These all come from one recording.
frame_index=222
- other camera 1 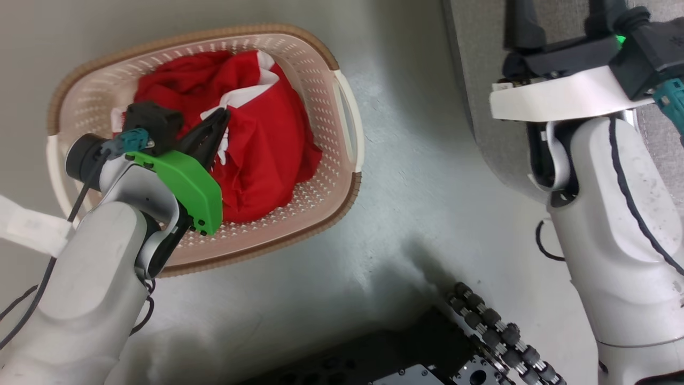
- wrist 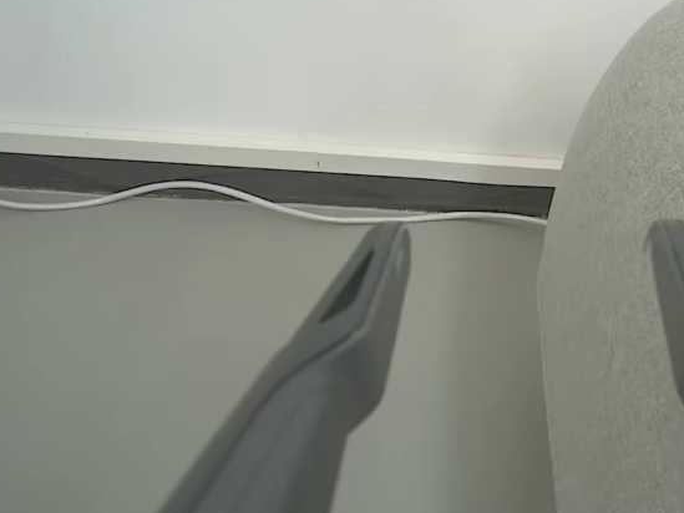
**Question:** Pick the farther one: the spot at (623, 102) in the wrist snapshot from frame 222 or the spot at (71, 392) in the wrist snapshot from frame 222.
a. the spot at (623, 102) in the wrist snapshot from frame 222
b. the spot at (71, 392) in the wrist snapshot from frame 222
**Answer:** b

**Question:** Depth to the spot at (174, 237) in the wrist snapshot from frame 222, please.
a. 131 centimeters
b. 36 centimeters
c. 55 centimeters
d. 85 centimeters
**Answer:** c

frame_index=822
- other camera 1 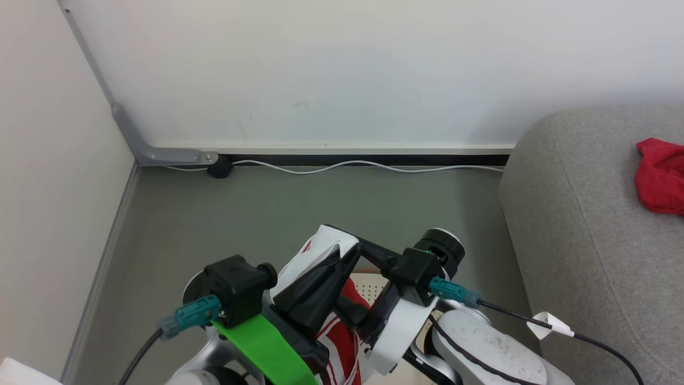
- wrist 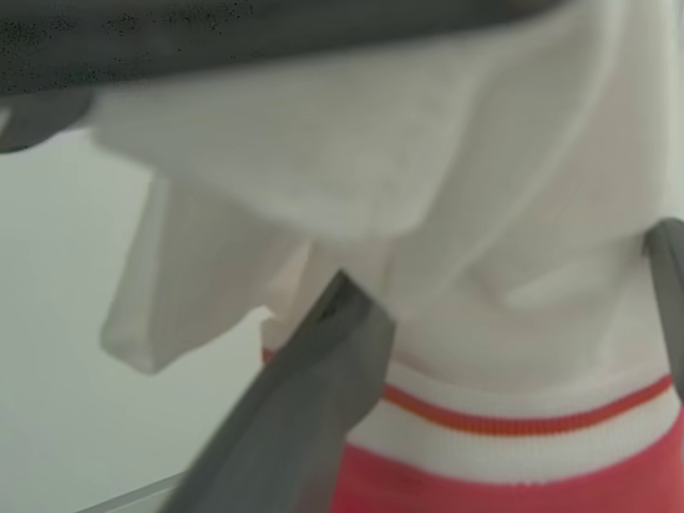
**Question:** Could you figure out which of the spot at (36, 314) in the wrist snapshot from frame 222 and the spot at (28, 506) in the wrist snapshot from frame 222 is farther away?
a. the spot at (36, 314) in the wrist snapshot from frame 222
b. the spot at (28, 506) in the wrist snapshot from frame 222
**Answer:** a

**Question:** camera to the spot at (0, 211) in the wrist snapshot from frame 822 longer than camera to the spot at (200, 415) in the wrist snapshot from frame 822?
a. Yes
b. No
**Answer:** b

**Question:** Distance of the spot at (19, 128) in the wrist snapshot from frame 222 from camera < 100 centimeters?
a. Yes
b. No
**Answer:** a

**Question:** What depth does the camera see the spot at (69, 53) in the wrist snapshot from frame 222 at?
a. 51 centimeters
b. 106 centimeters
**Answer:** a

